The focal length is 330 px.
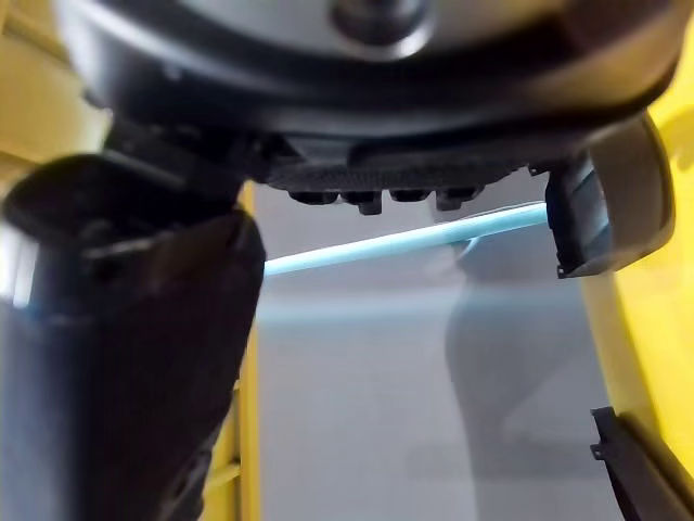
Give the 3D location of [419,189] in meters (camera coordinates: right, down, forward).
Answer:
(0.016, -0.019, 0.080)

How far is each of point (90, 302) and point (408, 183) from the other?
0.204ft

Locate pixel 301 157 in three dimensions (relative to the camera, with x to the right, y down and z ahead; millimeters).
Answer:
(-10, -20, 62)

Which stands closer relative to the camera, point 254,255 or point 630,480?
point 254,255

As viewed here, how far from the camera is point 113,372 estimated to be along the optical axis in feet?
0.147

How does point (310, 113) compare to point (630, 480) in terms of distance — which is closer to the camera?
point (310, 113)

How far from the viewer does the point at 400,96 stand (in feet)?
0.167

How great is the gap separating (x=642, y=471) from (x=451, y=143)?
257mm

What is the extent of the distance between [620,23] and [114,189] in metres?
0.076

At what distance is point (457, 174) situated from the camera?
0.234ft

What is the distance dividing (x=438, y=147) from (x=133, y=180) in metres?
0.050

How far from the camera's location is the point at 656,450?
0.697ft

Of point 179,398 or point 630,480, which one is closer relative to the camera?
point 179,398

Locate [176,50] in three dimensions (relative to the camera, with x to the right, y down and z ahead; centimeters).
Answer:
(-2.5, -3.0, 4.5)

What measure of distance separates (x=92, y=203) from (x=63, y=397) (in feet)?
0.085

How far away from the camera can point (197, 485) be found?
0.069 m

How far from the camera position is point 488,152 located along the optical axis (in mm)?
61

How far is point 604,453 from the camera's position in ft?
0.681

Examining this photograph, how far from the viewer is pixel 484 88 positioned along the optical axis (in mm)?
51

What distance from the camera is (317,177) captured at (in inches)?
2.84
